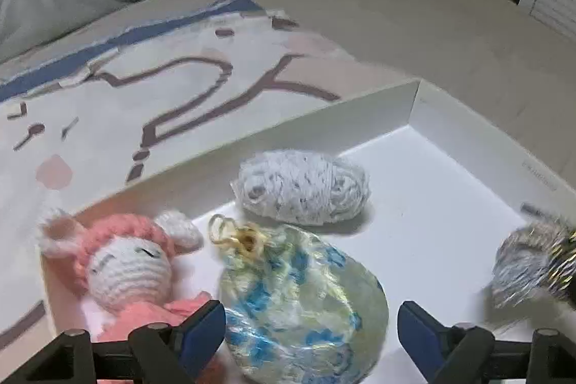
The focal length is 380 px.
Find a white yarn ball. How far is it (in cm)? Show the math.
Location: (304, 187)
Endpoints: (237, 176), (368, 200)
Span in the image = √((368 - 237)² + (200 - 176)²) = 133 px
True span ≈ 8.2 cm
Distance from the camera = focal length × true span / span in the image = 380 × 8.2 / 133 = 23.4 cm
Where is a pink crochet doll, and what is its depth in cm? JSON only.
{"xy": [128, 271], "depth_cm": 16.5}
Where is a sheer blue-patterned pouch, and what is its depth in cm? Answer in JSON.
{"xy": [304, 318], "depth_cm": 18.0}
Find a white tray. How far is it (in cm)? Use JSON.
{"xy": [460, 153], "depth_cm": 30.8}
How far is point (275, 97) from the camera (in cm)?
33.6
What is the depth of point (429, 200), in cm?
28.0
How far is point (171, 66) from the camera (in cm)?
35.8
